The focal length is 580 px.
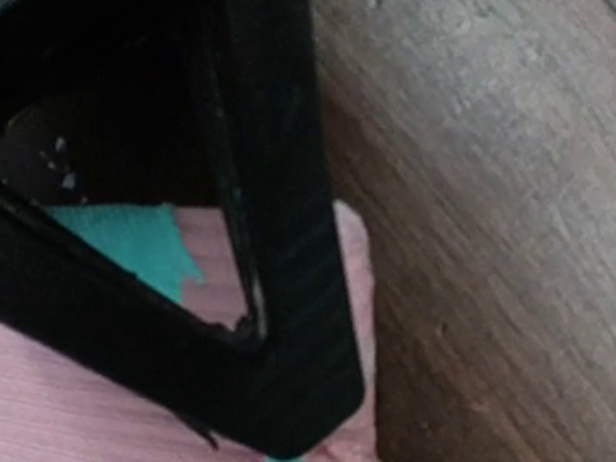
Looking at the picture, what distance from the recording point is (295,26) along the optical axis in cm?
5.8

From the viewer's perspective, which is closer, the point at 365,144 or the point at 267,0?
the point at 267,0

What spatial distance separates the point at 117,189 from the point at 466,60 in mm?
69

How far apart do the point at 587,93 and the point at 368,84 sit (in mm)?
38

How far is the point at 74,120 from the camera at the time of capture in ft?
0.38

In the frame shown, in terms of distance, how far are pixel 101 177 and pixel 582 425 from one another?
3.96 inches

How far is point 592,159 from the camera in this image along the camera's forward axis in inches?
3.44

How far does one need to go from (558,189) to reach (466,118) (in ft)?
0.06

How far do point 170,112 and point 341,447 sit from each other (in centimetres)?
6.9

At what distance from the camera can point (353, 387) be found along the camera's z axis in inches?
2.85

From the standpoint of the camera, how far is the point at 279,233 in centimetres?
6.4

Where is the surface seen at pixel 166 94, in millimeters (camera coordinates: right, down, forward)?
(-28, -27, 109)

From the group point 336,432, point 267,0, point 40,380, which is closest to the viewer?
point 267,0

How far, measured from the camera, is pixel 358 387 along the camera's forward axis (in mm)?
73

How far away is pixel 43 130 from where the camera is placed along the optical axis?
11.7cm

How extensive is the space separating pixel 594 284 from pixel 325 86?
0.06 meters

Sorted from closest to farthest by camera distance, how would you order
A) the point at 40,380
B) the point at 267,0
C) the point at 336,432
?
the point at 267,0 → the point at 336,432 → the point at 40,380

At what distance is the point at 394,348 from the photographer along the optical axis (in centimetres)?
9.4

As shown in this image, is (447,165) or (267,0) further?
(447,165)

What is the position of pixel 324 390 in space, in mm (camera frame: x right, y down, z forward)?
(2, 20, 71)

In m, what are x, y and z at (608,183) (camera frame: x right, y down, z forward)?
(0.049, -0.009, 0.086)

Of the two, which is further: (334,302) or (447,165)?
(447,165)

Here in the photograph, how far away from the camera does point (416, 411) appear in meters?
0.09
